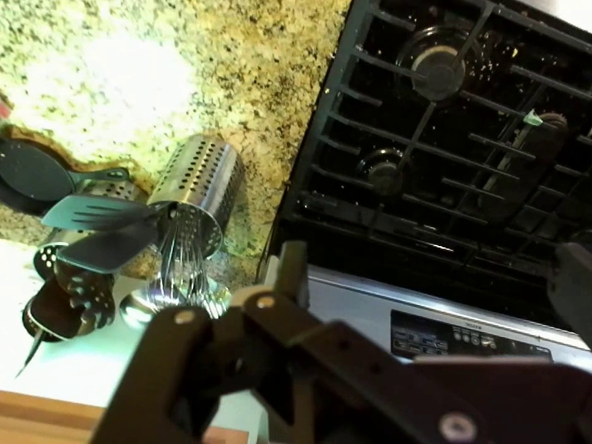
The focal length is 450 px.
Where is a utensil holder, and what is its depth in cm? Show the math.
Location: (203, 173)
Endpoints: (163, 172), (233, 209)
Size in the image = sqrt((233 - 163)**2 + (209 - 172)**2) = 79 px
True size ~ 11.6 cm
Distance = focal length * true size / size in the image = 450 * 11.6 / 79 = 66.1 cm
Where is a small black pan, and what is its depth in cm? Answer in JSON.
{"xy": [32, 173], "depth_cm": 80.0}
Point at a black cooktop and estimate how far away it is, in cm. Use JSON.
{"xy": [461, 141], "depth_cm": 74.1}
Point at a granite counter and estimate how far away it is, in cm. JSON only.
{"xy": [258, 61], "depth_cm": 67.7}
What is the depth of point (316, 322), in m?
0.11
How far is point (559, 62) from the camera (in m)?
0.67
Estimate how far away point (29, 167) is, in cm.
79.1
